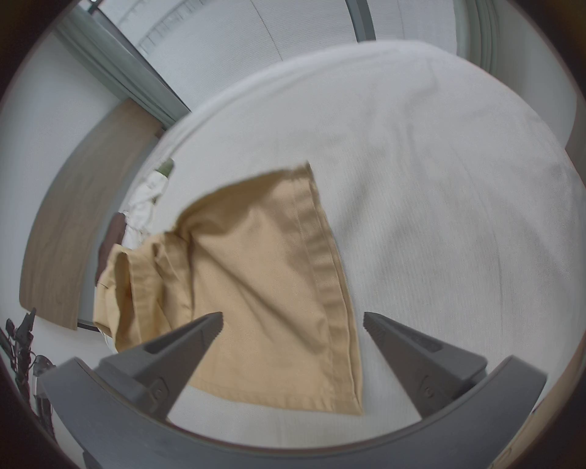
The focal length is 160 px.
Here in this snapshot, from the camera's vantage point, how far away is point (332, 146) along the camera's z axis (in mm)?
185

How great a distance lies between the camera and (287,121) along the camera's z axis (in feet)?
0.835

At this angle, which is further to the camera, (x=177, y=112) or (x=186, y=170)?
(x=177, y=112)

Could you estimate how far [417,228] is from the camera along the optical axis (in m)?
0.113

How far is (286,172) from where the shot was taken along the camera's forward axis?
19.1 centimetres

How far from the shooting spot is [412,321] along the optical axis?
9.2 cm

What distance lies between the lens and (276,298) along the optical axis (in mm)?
131

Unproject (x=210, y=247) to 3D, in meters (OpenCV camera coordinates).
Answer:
(-0.101, 0.015, 0.180)

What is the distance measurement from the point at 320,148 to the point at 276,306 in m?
0.195

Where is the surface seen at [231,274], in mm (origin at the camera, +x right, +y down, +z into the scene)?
(-67, 42, 164)

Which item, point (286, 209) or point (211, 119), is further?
point (211, 119)

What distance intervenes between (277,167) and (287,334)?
0.656 feet

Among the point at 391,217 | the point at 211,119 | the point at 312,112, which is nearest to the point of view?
the point at 391,217

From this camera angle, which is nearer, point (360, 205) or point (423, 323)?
point (423, 323)

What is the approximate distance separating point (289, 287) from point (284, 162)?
166 mm

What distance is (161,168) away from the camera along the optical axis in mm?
387

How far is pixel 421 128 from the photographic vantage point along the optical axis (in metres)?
0.146

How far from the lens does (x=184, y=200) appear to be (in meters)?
0.290

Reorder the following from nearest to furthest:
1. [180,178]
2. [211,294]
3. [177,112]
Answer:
1. [211,294]
2. [180,178]
3. [177,112]

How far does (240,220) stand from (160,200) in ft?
1.171

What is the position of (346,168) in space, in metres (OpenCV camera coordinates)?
(0.060, -0.074, 0.163)

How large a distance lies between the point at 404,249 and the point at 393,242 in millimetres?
12

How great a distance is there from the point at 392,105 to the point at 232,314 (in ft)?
1.211
